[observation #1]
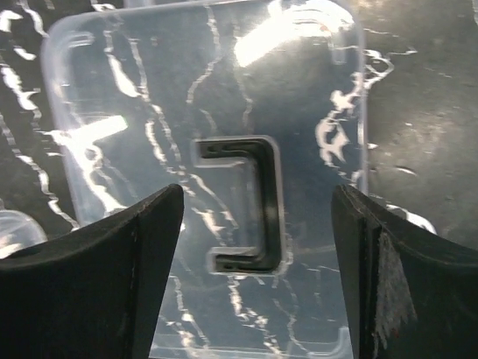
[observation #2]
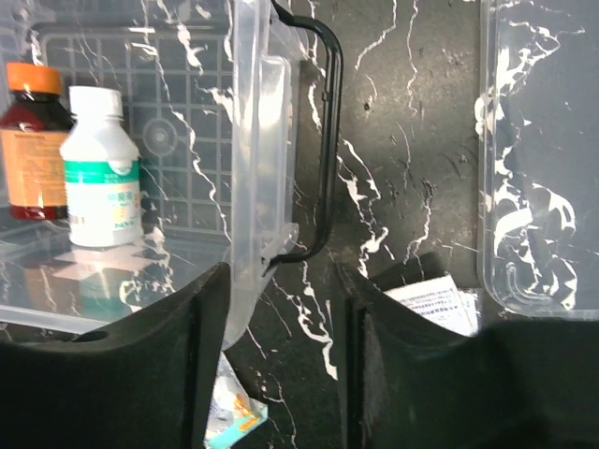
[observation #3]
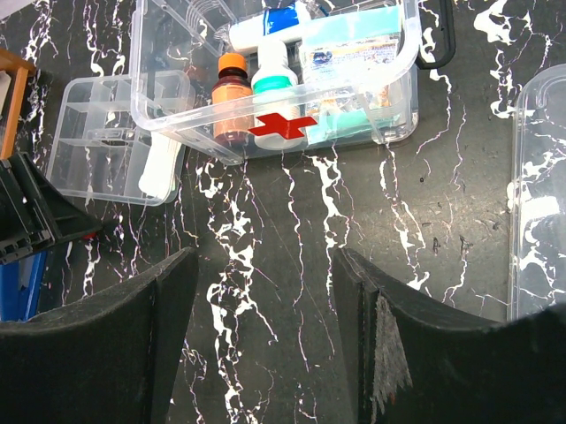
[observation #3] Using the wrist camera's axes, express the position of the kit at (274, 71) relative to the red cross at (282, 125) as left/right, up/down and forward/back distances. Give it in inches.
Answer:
left by 0.3, up by 2.4 and forward by 1.6
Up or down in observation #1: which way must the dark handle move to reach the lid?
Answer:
up
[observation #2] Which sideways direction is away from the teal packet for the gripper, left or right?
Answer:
right
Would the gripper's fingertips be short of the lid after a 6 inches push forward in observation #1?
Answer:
No
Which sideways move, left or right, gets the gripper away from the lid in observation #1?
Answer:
right
